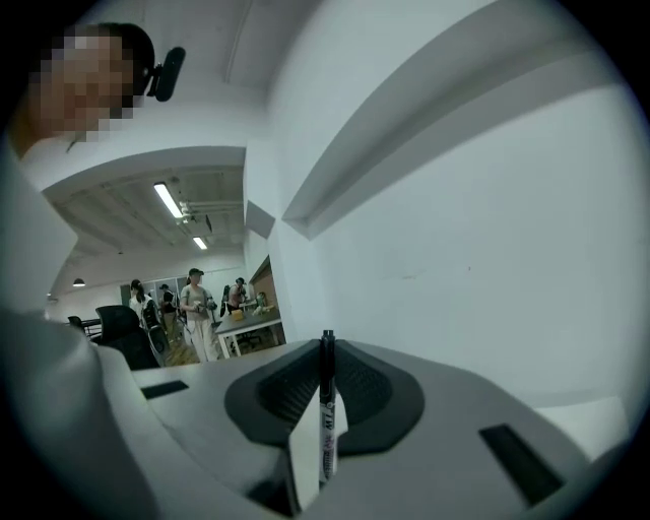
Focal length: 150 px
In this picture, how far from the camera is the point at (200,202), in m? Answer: about 2.327 metres
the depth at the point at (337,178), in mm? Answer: about 597 millimetres
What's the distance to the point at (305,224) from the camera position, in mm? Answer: about 930 millimetres
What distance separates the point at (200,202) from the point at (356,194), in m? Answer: about 3.192 metres
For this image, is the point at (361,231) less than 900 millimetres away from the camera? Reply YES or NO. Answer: YES
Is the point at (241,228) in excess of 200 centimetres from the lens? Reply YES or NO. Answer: YES
